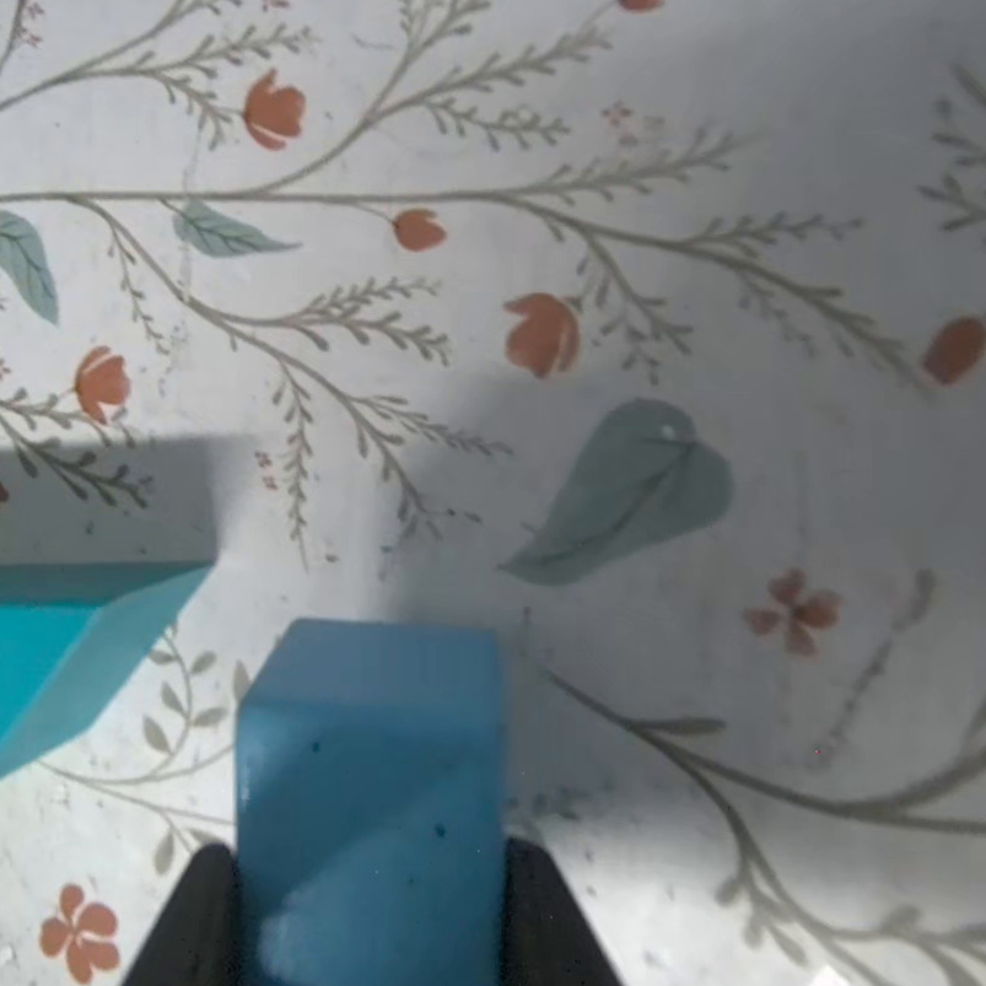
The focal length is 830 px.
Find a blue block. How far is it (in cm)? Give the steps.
Location: (373, 702)
Endpoints: (241, 898), (501, 898)
Size in the image = 501 - 241 = 260 px
True size ≈ 2.6 cm
Depth = focal length * true size / size in the image = 830 * 2.6 / 260 = 8.3 cm
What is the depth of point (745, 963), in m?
0.115
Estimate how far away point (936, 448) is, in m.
0.107
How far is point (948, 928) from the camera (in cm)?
10.8
